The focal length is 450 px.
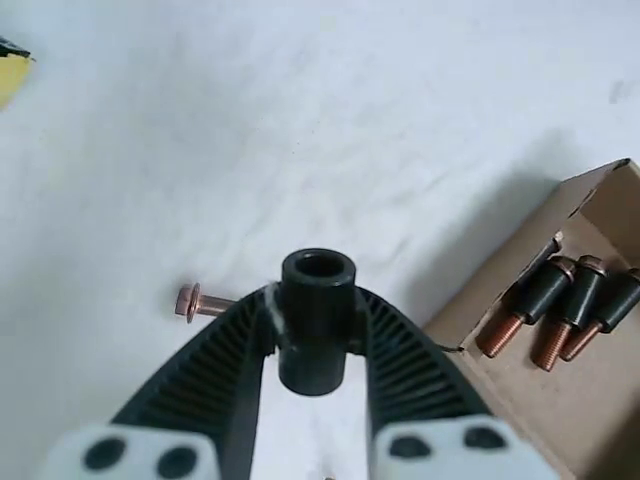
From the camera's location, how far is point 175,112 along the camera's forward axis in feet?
0.826

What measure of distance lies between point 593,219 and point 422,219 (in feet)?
0.384

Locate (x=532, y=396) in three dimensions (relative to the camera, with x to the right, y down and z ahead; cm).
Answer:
(12.3, 9.5, 27.5)

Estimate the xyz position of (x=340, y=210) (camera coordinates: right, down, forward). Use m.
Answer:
(0.007, -0.018, 0.265)

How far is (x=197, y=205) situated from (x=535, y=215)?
0.208 metres

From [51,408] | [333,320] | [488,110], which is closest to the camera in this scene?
[333,320]

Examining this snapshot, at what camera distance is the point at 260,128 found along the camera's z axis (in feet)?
0.857

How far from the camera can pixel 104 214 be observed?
0.236 metres

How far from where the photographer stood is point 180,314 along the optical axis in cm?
23.1

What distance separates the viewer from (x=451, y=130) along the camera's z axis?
0.945ft

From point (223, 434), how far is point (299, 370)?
4.7cm

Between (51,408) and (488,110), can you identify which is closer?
(51,408)

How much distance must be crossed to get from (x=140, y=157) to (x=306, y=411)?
0.164 m

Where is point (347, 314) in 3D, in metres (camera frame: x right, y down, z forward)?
(0.005, 0.021, 0.125)

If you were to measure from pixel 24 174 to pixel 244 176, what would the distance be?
0.110 m

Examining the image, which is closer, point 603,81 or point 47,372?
point 47,372

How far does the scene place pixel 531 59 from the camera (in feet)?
1.013

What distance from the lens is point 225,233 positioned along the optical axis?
0.814 feet

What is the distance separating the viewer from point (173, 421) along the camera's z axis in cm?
8.5

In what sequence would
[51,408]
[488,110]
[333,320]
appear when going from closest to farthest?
[333,320] → [51,408] → [488,110]

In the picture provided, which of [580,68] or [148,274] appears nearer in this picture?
[148,274]

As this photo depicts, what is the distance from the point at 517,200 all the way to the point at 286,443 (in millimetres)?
203

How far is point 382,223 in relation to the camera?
0.269 metres
